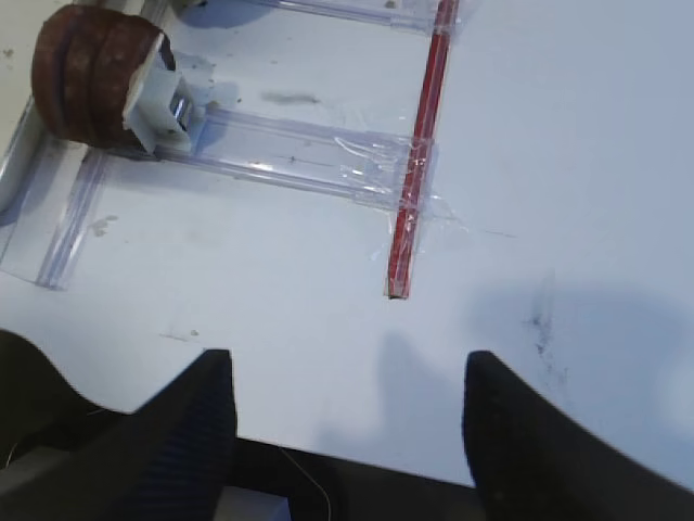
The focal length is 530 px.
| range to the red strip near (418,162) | 28 cm |
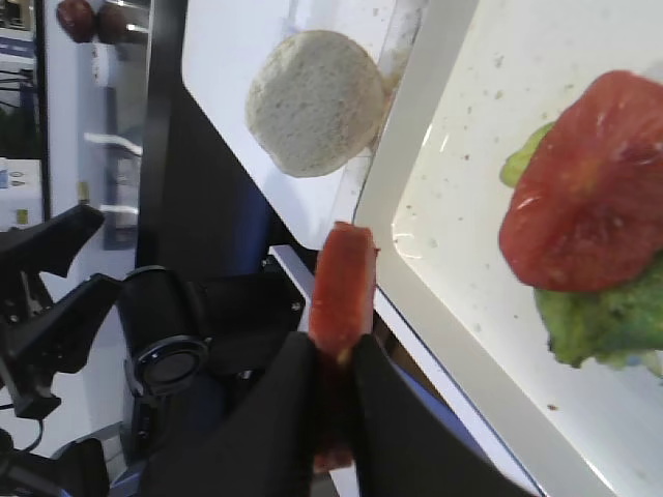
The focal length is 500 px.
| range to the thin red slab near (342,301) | 11 cm |
